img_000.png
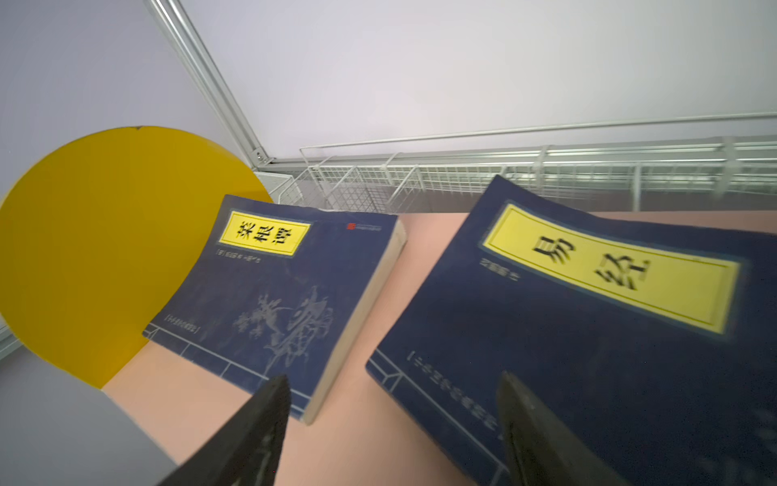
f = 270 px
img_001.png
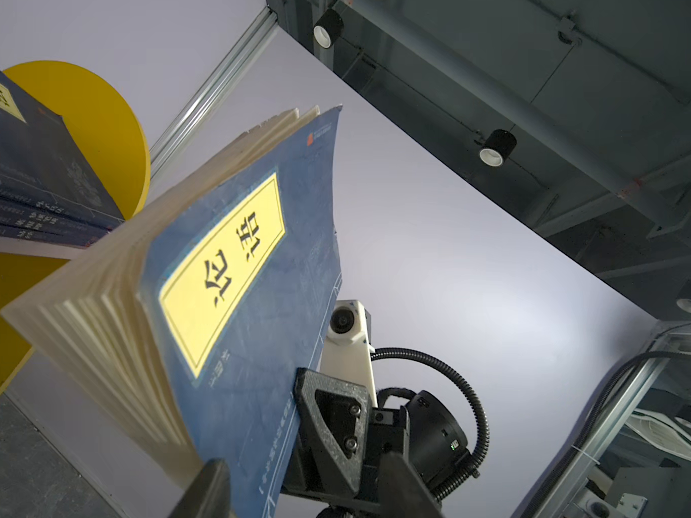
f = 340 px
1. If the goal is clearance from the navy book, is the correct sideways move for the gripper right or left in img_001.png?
right
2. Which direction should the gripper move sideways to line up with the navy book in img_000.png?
left
